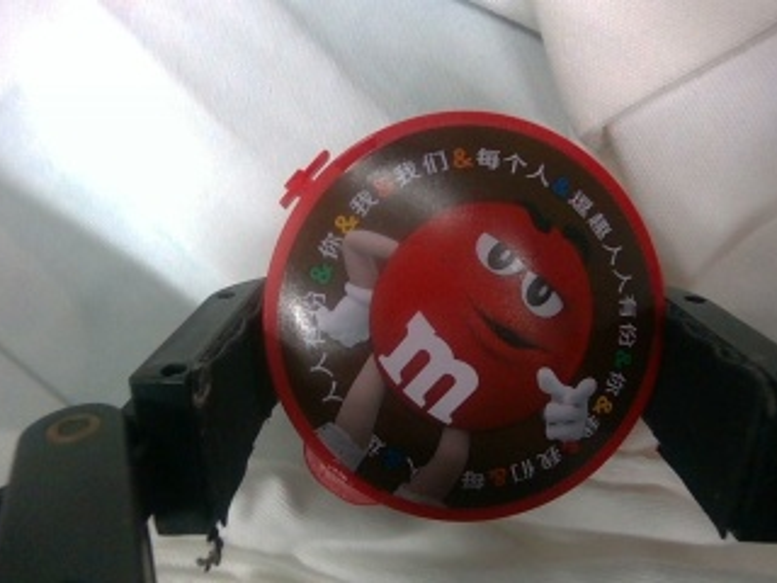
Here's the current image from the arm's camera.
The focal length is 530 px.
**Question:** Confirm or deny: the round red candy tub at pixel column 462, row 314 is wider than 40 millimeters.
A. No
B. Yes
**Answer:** B

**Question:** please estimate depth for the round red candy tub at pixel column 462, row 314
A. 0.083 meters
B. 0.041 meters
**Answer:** A

